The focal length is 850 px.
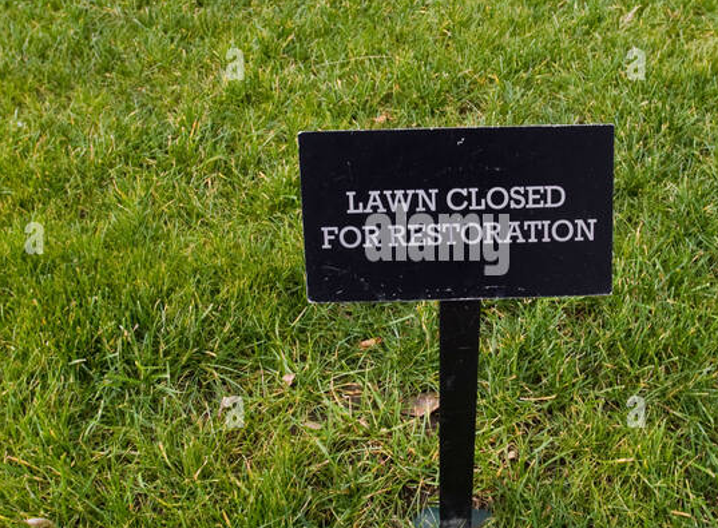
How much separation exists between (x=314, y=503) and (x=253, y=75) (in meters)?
2.23

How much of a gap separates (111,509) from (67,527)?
110 mm

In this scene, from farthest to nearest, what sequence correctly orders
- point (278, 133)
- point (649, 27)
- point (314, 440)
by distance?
point (649, 27) → point (278, 133) → point (314, 440)

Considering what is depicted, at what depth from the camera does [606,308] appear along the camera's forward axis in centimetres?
261

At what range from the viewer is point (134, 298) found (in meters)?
2.64

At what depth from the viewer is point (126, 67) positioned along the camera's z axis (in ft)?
12.8

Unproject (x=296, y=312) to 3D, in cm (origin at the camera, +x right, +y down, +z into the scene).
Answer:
(-19, 15, 267)

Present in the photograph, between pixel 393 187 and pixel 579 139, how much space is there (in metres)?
0.37

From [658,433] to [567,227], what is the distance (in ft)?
2.71

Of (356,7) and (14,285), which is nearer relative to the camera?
(14,285)

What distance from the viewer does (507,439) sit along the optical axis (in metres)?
2.25

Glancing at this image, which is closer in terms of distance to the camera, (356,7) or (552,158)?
(552,158)

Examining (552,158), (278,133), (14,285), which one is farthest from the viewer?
(278,133)

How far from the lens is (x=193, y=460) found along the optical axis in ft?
7.17

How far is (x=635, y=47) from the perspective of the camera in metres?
3.97

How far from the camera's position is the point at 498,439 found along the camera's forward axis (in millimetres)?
2246

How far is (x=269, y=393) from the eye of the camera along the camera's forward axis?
2.44m

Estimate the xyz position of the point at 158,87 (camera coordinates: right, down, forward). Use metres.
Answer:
(-0.84, -0.75, 3.78)

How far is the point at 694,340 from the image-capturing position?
96.8 inches

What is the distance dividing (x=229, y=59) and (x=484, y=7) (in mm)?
1315

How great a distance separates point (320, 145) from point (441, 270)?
0.34m

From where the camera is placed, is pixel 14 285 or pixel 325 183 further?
pixel 14 285

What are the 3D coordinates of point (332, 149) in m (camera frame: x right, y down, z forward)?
(-0.04, -0.21, 1.60)
